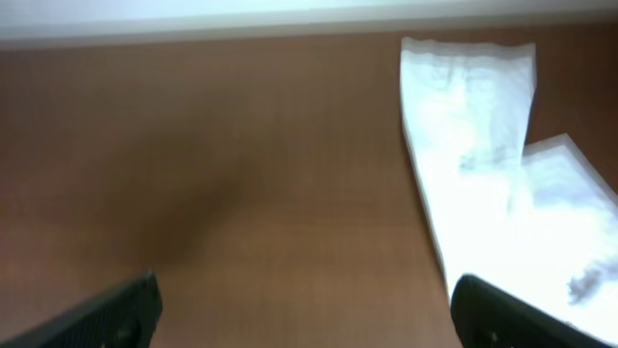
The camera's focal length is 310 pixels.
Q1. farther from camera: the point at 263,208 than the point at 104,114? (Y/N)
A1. N

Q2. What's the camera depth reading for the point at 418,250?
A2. 37.4 cm

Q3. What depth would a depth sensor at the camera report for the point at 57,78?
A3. 59.4 cm

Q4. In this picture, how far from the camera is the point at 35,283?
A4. 39.6 cm

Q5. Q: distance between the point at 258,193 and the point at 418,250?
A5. 21.8 cm

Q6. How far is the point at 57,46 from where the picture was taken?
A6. 64.6 cm

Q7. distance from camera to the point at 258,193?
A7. 43.2 cm

